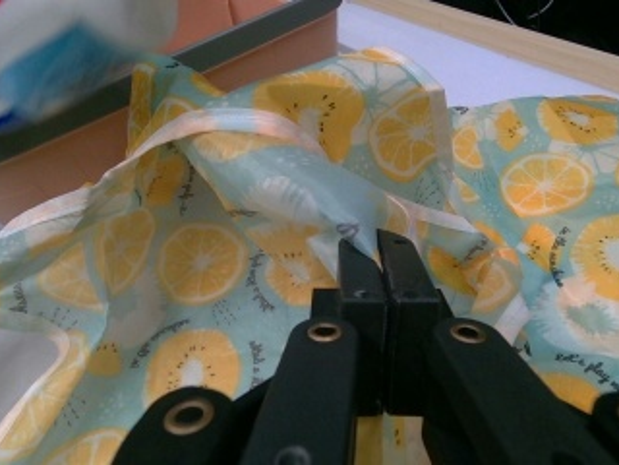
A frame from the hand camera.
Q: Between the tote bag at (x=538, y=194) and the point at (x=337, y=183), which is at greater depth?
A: The tote bag at (x=538, y=194).
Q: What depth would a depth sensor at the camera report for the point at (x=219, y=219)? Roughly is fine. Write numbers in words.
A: Nine inches.
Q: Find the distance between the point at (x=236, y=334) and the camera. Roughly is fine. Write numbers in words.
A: Eight inches.
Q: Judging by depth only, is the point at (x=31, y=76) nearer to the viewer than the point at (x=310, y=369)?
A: Nope.
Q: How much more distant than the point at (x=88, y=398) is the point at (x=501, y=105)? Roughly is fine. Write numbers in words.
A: Four inches.
